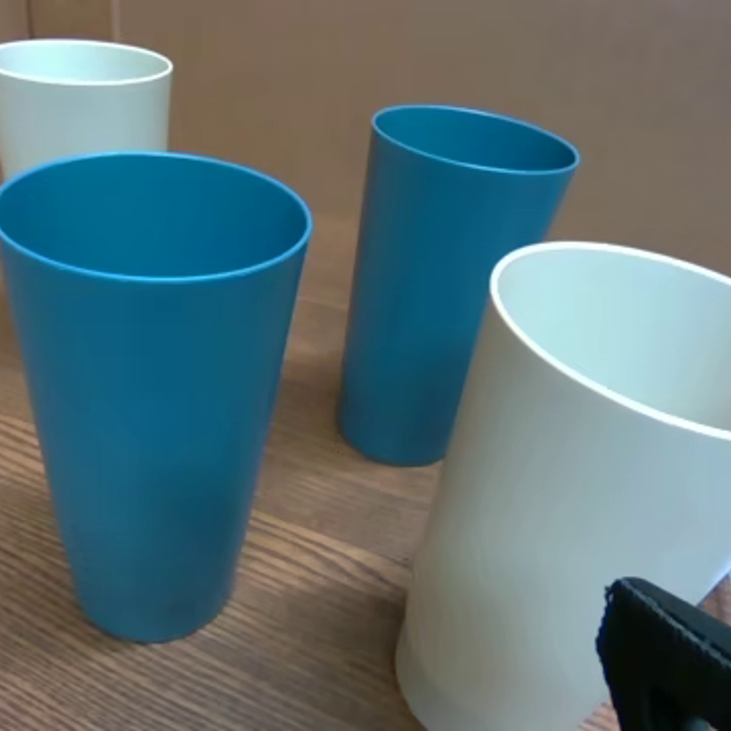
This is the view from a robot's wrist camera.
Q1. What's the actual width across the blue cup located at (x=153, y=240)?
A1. 0.073 meters

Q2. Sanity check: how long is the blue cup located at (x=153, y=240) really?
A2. 0.164 meters

